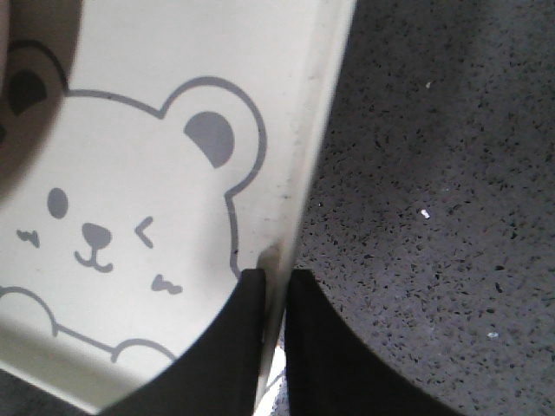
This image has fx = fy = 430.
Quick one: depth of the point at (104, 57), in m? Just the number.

0.132

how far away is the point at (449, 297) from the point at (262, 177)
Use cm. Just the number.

13.5

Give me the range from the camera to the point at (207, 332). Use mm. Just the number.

84

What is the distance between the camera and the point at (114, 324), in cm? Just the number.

14.0

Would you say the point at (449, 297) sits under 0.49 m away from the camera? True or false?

True

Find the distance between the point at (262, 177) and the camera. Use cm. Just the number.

11.9

